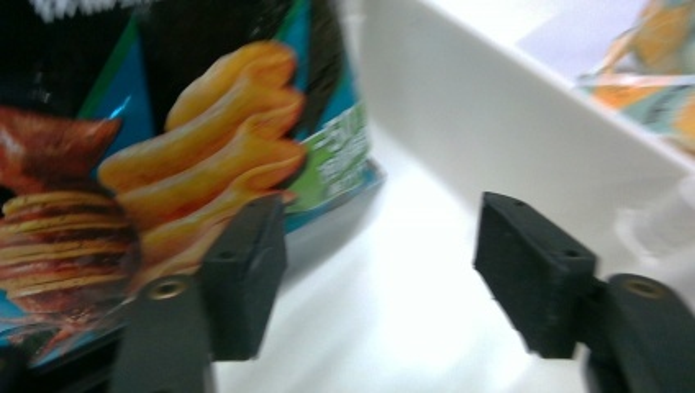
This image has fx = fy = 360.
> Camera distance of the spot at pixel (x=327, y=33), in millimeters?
109mm.
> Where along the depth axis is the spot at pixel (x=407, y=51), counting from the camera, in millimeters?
175mm.
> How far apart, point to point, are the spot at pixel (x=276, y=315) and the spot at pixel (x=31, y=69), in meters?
0.116m.
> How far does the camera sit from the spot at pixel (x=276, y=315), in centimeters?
15.3cm.
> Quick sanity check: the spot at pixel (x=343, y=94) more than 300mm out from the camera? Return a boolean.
False
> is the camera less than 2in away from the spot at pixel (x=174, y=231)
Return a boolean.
False
